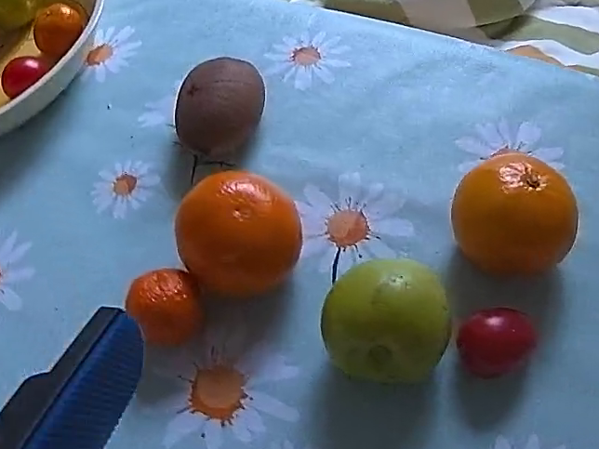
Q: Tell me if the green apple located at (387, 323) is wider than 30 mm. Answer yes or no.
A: Yes.
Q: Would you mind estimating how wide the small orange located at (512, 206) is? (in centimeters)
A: 5.8 cm.
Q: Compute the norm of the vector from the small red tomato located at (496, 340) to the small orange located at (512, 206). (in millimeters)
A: 58 mm.
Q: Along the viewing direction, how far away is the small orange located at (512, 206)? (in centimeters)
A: 24.1 cm.
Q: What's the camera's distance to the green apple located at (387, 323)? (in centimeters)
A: 20.7 cm.
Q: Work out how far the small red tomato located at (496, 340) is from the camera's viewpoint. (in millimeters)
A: 226 mm.
